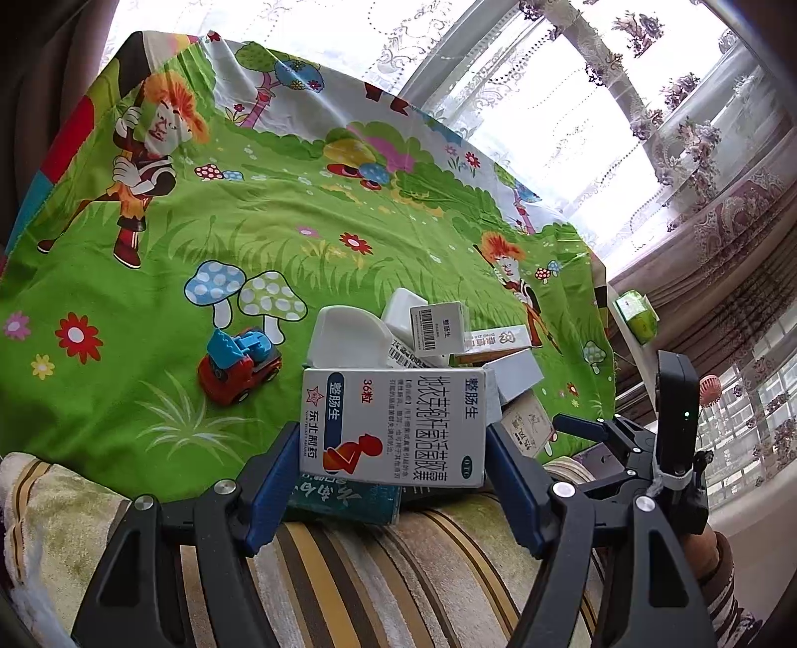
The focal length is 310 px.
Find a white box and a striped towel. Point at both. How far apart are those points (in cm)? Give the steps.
White box: pixel (394, 426), depth ≈ 9.7 cm
Striped towel: pixel (374, 573), depth ≈ 11.1 cm
Gap across the image ≈ 7.8 cm
Depth gap = 11.1 - 9.7 = 1.4 cm
Straight-line distance = √(gap across the image² + depth gap²) = √(7.8² + 1.4²) = 7.9 cm
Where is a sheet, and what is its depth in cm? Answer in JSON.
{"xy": [249, 225], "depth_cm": 25.8}
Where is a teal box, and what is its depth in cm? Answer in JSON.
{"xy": [344, 501], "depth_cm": 13.4}
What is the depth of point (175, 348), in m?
0.160
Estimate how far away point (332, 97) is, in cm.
39.0
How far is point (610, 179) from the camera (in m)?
0.624
